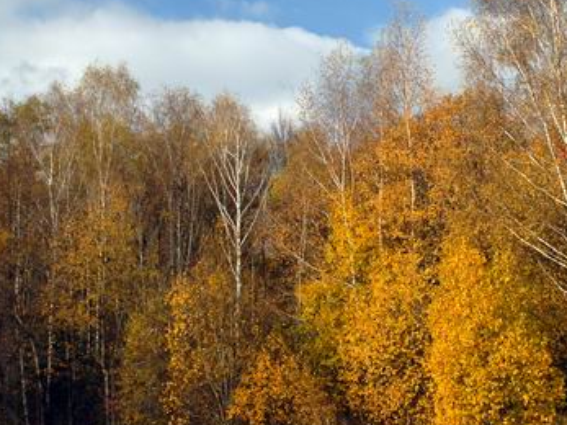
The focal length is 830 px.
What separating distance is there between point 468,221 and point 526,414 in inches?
299

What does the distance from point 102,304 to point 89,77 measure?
13767 millimetres

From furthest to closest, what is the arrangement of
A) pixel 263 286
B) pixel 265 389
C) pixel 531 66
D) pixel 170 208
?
pixel 170 208 > pixel 263 286 > pixel 265 389 > pixel 531 66

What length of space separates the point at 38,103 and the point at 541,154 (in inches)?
1459

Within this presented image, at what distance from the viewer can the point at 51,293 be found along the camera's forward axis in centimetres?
4057

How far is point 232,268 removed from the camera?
34.5 metres

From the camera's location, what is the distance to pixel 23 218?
4624 cm

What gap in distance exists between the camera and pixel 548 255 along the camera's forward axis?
21.0m

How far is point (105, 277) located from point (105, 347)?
11.5 feet

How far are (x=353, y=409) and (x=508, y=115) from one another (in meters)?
11.2

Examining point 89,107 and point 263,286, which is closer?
point 263,286

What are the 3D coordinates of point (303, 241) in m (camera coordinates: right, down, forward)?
(0.83, 1.12, 32.65)

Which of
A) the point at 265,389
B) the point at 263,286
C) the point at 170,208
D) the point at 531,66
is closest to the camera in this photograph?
the point at 531,66

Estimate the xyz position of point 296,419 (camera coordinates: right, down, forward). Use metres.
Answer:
(0.50, 7.11, 28.55)

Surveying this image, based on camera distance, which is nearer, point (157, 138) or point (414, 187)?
point (414, 187)

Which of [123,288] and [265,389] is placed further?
[123,288]

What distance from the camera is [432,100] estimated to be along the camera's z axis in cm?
3006

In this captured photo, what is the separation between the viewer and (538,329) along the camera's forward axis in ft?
72.4

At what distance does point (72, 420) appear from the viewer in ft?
145

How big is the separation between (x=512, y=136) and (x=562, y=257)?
13.7ft

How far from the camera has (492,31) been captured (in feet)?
72.4

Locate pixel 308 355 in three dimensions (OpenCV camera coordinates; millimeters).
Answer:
(902, 4963, 28777)

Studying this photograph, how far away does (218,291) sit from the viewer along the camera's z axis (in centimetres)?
2839
